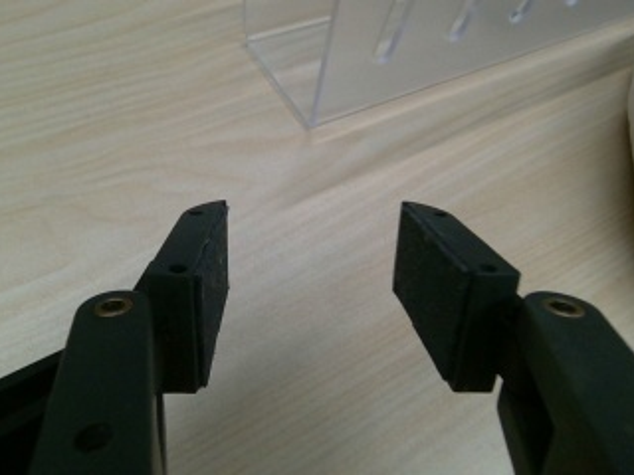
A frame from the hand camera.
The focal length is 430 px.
- distance camera the point at <333, 232>
A rough figure will do.
- 16 cm.
- Which sits in front relative to the camera, the point at <579, 282> or the point at <149, 297>?
- The point at <149, 297>.
- Distance to the point at <625, 141> exceeds distance to the point at <36, 246> by how much? A rough figure will do.
- 8 cm.
- Compute the depth of the point at <268, 22> in camera coordinates. A rough figure will do.
- 21 cm.
- Range to the point at <565, 204>? A rough figure will do.
- 19 cm.
- Please estimate how far the point at <149, 297> lies from the point at <565, 204>. A rough figure will do.
- 18 cm.
